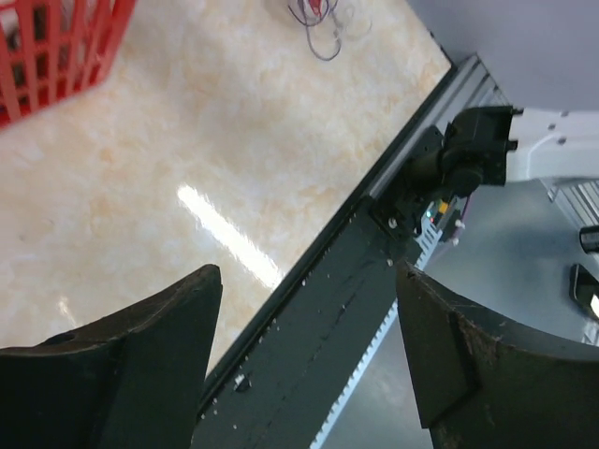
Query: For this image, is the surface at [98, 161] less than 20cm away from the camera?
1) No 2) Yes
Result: 1
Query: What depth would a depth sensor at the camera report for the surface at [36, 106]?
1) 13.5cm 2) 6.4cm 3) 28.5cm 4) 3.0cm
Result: 3
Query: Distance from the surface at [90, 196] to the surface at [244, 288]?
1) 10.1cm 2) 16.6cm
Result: 2
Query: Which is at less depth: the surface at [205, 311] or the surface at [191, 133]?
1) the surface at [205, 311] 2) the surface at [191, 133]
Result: 1
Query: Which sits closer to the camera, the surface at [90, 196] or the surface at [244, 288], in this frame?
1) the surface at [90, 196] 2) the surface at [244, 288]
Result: 1
